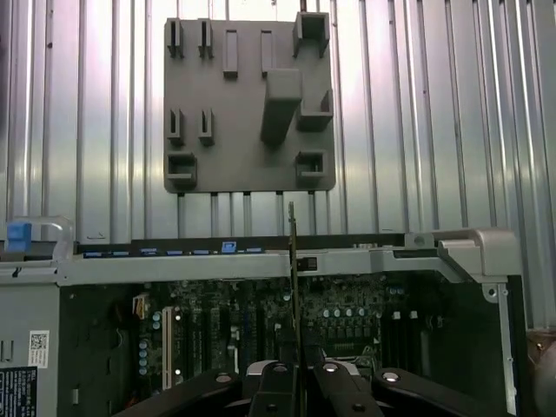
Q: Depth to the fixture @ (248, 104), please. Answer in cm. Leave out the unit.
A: 42.4
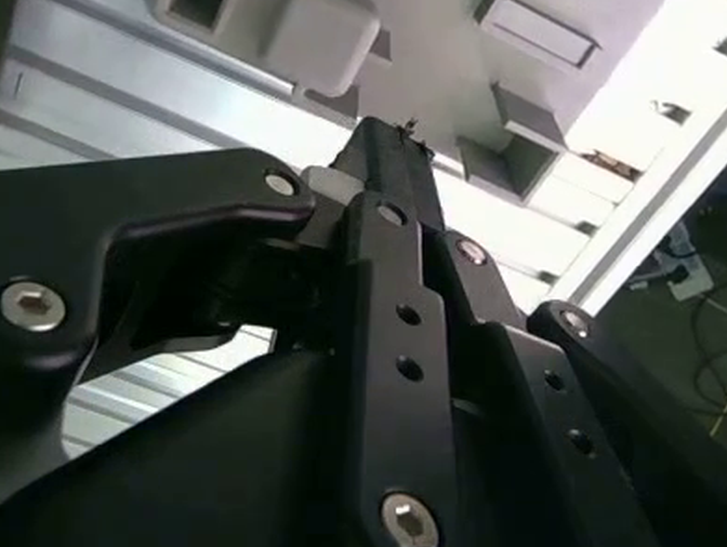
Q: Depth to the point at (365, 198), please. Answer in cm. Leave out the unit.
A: 12.2
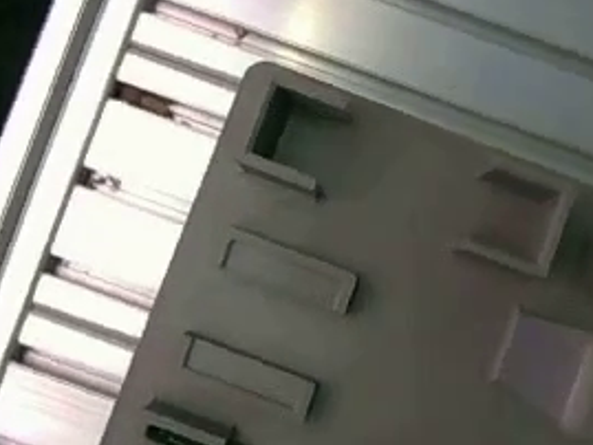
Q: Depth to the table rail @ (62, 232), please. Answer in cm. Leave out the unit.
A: 38.1
